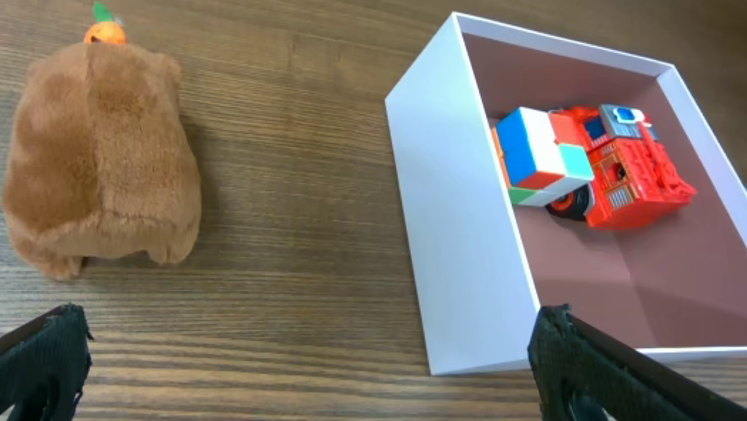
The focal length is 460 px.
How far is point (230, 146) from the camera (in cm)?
28.5
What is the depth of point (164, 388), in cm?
21.3
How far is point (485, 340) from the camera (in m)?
0.21
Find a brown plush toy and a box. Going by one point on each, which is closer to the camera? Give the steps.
Brown plush toy: at (103, 176), depth ≈ 17.4 cm
Box: at (660, 283), depth ≈ 31.0 cm
Depths: 17.4 < 31.0
Closer to the camera: brown plush toy
